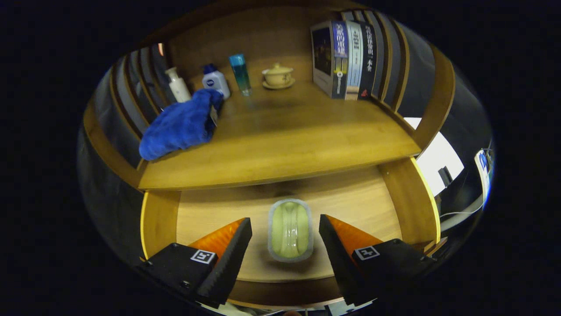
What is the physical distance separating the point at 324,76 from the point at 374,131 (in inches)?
8.12

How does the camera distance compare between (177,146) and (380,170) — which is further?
(380,170)

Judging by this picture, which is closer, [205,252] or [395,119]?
[205,252]

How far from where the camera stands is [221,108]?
0.314 meters

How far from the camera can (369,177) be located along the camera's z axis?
11.22 inches

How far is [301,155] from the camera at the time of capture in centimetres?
18.8

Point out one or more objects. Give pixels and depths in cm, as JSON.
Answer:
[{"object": "saucer", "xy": [278, 87], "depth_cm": 32.9}, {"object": "wooden drawer", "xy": [385, 206], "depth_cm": 23.9}, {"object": "blue cloth", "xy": [179, 125], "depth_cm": 18.2}, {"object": "countertop", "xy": [285, 145], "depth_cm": 20.3}, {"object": "blue-topped tube", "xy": [240, 73], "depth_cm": 28.0}, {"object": "blue cap", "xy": [209, 68], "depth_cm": 24.7}]

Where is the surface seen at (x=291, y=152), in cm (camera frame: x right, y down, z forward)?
(1.0, -1.7, 19.3)

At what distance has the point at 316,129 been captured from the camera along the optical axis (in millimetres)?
221

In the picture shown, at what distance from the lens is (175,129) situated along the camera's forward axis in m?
0.179

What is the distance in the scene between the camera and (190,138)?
19.4 centimetres

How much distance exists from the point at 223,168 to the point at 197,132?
8.5 centimetres

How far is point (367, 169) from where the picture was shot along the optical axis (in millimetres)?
299

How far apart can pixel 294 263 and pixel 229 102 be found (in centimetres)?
44.1

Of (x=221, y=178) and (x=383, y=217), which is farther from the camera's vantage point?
(x=383, y=217)

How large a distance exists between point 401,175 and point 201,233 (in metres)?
0.428

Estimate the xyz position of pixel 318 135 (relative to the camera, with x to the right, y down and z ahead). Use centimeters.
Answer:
(5.2, -4.9, 21.0)

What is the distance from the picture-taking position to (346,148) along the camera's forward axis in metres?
0.189
